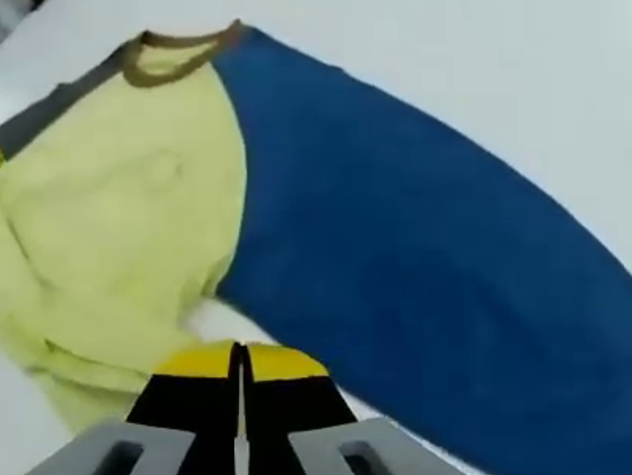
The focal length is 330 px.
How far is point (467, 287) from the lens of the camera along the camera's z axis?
0.424 ft

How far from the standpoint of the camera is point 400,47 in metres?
0.196

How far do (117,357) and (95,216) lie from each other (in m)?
0.101

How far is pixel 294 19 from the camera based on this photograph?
0.773ft

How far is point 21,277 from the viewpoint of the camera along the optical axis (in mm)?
161

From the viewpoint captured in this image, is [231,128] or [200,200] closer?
[200,200]

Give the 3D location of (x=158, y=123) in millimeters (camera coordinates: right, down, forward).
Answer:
(-112, -81, 209)

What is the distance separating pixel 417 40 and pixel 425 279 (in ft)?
0.542

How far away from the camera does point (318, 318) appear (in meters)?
0.137

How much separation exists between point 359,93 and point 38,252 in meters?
0.239

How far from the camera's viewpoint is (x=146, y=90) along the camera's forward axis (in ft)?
0.766

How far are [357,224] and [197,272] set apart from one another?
76 mm

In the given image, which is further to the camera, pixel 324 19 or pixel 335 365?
pixel 324 19

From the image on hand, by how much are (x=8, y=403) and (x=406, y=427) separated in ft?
0.833

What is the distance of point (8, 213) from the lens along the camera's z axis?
0.638 feet

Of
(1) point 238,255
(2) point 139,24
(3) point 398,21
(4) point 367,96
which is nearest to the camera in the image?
(1) point 238,255

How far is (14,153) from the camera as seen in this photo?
26.2 cm

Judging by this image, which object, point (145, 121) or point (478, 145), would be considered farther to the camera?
point (145, 121)

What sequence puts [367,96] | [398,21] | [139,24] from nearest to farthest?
[367,96] → [398,21] → [139,24]

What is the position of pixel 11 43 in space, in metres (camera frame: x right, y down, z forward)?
(-1.121, -0.726, 0.698)

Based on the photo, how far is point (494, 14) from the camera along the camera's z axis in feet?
0.636

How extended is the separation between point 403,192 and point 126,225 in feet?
0.501

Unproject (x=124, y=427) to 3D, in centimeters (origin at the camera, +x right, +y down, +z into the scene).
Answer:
(-3.8, 4.4, 5.6)
